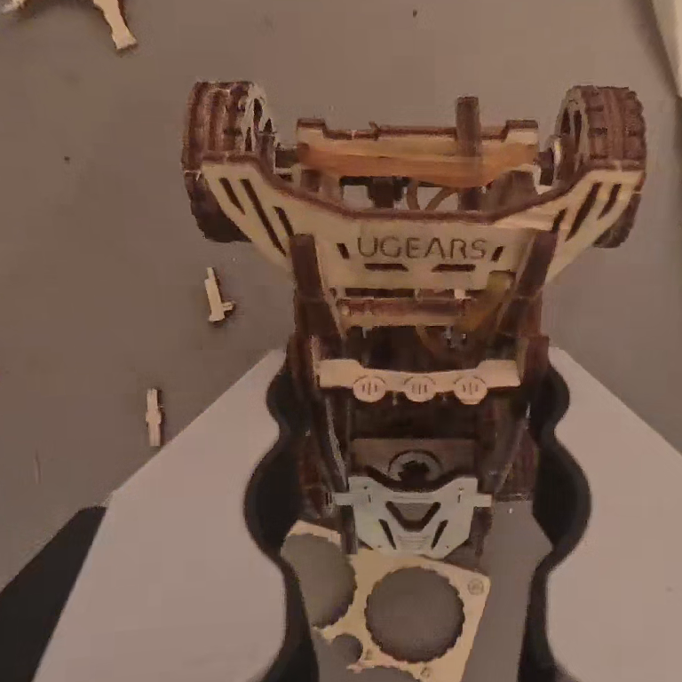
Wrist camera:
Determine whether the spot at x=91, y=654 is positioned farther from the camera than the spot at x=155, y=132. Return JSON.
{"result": false}
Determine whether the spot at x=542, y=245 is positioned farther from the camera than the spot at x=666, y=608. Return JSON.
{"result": true}
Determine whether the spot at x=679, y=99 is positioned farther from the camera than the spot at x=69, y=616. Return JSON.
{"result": true}
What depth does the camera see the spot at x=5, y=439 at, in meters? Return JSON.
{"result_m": 0.246}
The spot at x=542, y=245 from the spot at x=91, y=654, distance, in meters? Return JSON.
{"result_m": 0.078}
